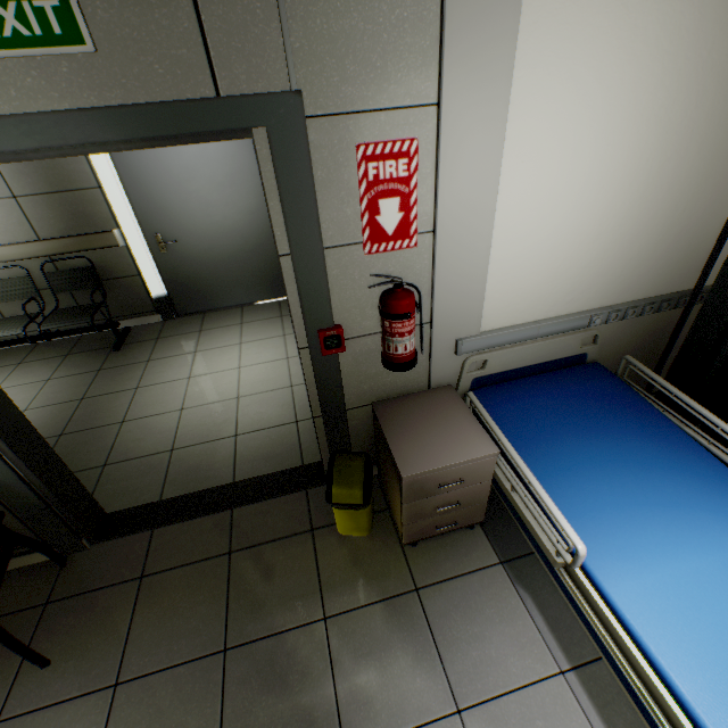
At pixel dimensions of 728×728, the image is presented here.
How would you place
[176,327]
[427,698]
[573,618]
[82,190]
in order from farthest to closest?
[176,327] > [82,190] > [573,618] > [427,698]

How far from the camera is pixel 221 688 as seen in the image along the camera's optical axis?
5.50 feet

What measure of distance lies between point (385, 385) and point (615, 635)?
144cm

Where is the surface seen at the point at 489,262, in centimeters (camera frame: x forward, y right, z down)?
(188, 65, -52)

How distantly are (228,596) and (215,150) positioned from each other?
4173 mm

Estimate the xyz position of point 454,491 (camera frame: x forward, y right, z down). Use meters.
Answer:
(1.90, 0.47, 0.67)

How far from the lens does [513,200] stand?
5.66ft

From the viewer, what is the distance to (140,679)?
173 cm

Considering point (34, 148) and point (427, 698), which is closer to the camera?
point (34, 148)

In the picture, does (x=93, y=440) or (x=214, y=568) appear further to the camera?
(x=93, y=440)

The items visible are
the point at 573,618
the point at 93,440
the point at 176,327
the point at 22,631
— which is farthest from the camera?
the point at 176,327

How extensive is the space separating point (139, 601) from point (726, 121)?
154 inches

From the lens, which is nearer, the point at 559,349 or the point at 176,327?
the point at 559,349

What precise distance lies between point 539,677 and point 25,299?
5886 mm

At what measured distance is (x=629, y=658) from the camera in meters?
1.28

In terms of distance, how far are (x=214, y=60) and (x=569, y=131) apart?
1461 mm

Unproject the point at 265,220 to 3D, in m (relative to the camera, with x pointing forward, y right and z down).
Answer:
(4.45, -1.20, -1.76)

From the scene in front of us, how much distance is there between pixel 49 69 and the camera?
1121 mm

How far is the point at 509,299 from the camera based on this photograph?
2041 mm

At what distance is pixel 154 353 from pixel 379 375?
3227 millimetres

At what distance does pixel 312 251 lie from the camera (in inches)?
63.2

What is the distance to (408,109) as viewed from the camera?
1414 mm

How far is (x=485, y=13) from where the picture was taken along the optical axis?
129 cm
